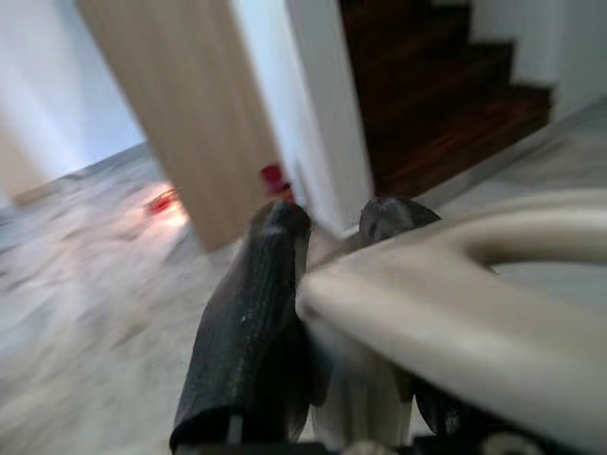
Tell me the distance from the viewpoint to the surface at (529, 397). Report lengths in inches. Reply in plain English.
Measured from the camera, the surface at (529, 397) is 2.8 in away.
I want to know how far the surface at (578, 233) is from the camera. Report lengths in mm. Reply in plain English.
The surface at (578, 233) lies at roughly 116 mm from the camera.
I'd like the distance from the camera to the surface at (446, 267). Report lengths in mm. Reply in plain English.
Measured from the camera, the surface at (446, 267) is 99 mm away.
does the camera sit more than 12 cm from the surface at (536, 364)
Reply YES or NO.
NO
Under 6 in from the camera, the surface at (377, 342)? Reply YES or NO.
YES
